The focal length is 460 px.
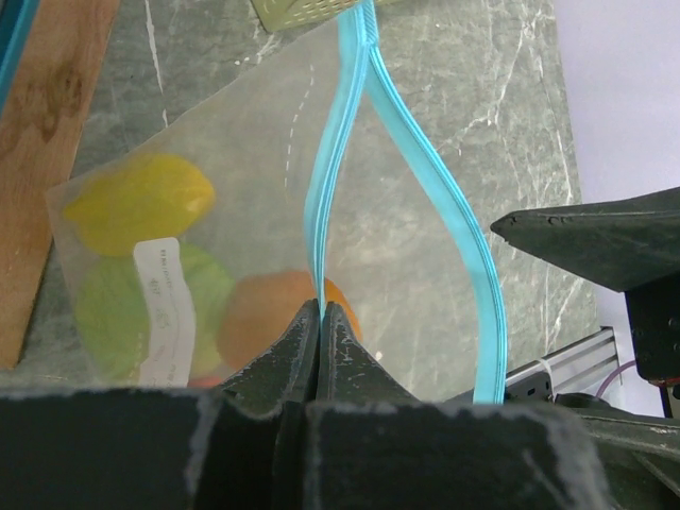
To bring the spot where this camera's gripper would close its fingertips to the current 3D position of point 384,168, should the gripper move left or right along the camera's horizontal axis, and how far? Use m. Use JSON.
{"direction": "right", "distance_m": 0.051}

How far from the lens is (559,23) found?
0.702 metres

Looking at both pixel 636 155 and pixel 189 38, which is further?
pixel 636 155

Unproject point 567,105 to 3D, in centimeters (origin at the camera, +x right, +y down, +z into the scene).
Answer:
(34.7, -22.7, 69.1)

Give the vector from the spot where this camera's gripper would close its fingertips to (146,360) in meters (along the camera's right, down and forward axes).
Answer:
(-0.133, 0.056, 0.175)

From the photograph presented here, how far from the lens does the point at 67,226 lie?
315 mm

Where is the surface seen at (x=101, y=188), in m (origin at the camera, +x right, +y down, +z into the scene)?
(-0.169, -0.047, 0.326)

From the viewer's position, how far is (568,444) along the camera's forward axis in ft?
0.103

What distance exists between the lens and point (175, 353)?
319 mm

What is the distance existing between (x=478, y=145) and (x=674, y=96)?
0.906 ft

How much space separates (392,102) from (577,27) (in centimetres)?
68.5

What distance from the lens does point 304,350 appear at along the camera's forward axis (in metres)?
0.100

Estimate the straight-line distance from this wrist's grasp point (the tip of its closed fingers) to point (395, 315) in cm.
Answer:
33.9

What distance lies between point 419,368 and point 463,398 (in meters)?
0.078

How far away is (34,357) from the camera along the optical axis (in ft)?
1.010

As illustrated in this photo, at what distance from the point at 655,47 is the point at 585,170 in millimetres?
182

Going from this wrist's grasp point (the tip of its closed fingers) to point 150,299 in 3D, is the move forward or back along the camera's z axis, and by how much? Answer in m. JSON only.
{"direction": "forward", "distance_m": 0.178}

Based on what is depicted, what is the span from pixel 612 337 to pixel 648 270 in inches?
25.13

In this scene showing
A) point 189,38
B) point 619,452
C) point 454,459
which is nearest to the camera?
point 454,459

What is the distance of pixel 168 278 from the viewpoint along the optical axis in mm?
329

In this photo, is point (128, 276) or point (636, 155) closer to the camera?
point (128, 276)

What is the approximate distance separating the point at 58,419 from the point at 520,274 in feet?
2.034

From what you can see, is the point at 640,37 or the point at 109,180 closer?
the point at 109,180

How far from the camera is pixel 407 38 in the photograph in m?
0.518

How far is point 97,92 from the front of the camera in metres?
0.341

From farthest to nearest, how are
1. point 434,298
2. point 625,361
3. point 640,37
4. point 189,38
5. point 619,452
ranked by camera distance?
point 625,361 > point 640,37 > point 434,298 > point 189,38 > point 619,452

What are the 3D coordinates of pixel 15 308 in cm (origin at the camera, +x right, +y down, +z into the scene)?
(-21.0, 3.5, 29.6)
